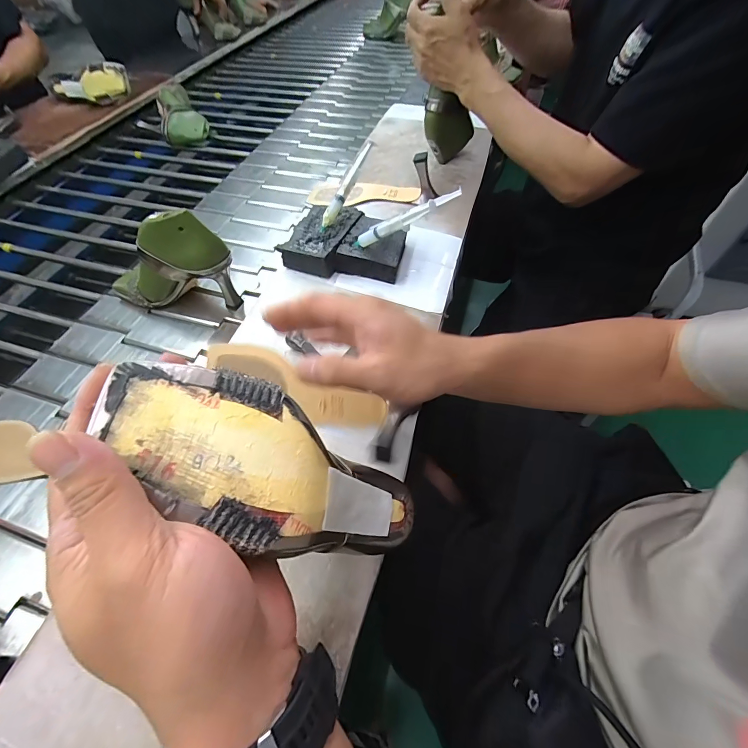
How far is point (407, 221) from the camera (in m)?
0.449
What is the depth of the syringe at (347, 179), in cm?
52.8
